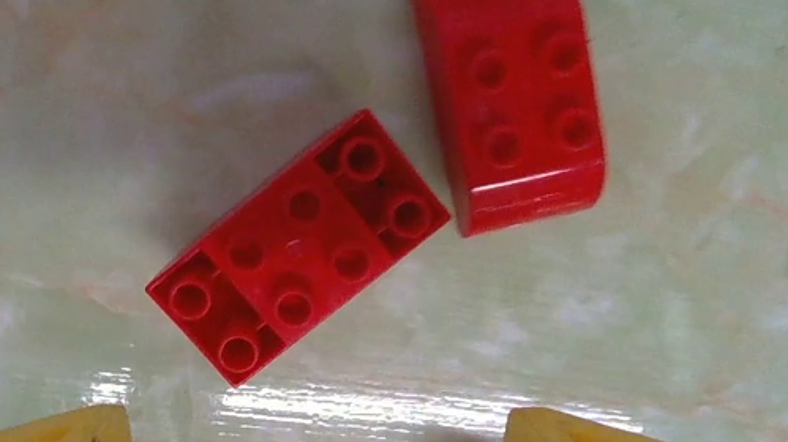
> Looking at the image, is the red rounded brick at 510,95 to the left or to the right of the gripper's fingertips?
right
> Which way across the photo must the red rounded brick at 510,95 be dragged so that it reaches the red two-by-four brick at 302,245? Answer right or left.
left
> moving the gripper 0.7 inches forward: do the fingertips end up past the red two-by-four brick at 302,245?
no
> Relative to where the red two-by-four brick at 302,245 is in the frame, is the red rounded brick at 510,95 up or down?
up
